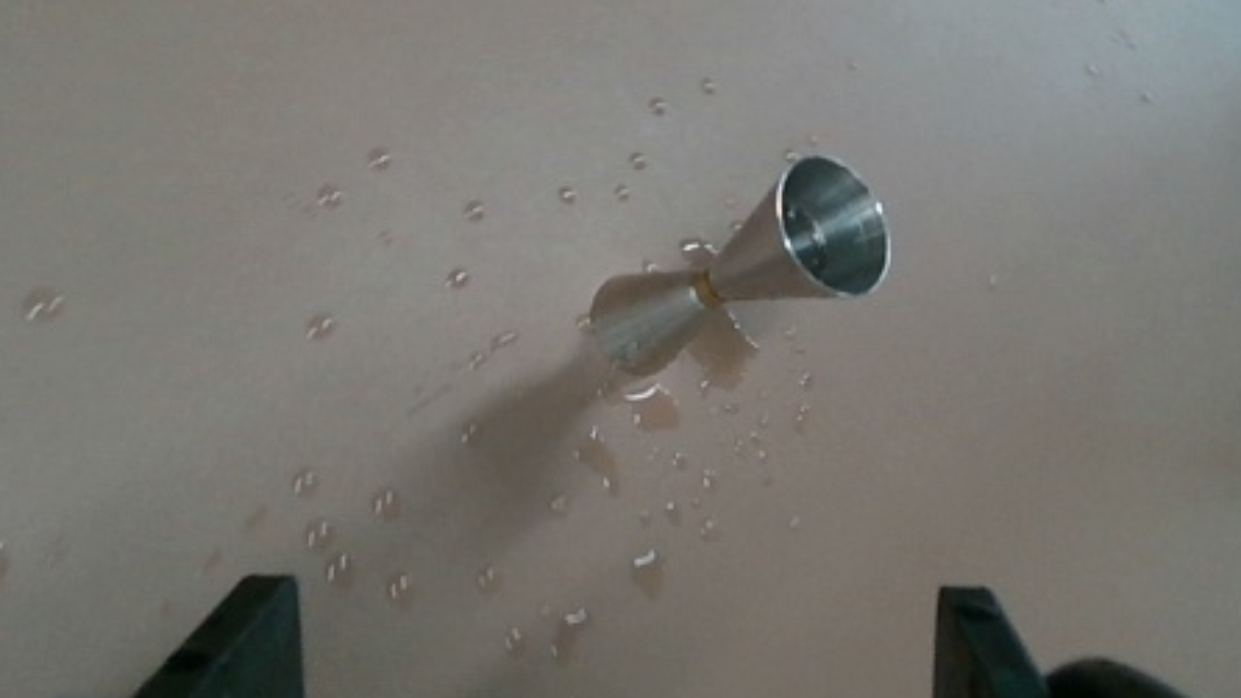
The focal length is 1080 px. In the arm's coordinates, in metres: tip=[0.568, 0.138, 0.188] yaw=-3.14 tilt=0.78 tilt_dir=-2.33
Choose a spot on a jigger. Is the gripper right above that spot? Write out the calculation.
Jigger: at (811, 240)
Spot straight below the gripper: (280, 691)
Gap right in the image ≈ 0.118 m
Gap up in the image ≈ 0.131 m
Image right, in the arm's axes = (cos(yaw), sin(yaw)) = (cos(-3.14), sin(-3.14)) = (-1.000, -0.002)
Image up, in the arm's axes = (-sin(yaw), cos(yaw)) = (0.002, -1.000)
Move = gap right * image right + gap up * image up = 0.118 * (-1.000, -0.002) + 0.131 * (0.002, -1.000) = (-0.118, -0.131) m
New position = tip + move = (0.568, 0.138) + (-0.118, -0.131) = (0.450, 0.007) m
Length of the move = sqrt((-0.118)^2 + (-0.131)^2) = 0.176 m
Lined up (within 0.02 m)? 0.176 >= 0.02, so no
